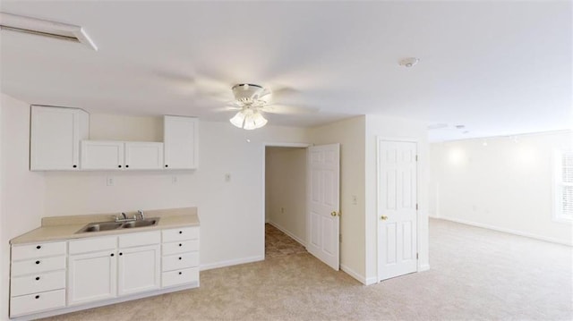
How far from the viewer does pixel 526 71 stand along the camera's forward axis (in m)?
1.79

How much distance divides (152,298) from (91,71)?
2.68 m

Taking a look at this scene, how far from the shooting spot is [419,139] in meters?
3.76

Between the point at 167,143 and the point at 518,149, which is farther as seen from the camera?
the point at 518,149

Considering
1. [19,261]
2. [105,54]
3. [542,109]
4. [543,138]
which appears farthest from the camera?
[543,138]

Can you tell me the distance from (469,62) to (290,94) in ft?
4.57

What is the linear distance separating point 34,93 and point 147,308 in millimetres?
2557

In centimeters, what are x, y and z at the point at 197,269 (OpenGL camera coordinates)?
(-118, -144, -318)

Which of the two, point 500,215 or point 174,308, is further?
point 500,215

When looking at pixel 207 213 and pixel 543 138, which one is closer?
pixel 207 213

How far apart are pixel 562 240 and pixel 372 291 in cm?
498

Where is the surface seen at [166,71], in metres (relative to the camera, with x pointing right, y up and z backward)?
(-0.90, 0.66, -1.79)

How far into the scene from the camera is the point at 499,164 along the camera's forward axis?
5969mm

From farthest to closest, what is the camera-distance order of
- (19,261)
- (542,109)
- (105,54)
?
(542,109) → (19,261) → (105,54)

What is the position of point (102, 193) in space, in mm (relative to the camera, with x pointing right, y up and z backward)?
(-2544, -458, -3324)

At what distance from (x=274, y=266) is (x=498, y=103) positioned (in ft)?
12.1

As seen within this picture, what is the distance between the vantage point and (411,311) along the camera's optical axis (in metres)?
2.71

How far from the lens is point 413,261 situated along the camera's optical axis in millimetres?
3693

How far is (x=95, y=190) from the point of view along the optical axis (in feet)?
10.8

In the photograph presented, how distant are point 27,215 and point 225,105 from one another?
257 cm

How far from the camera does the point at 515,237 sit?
5469mm

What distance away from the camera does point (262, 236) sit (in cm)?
417

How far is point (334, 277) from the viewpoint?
3.51 m
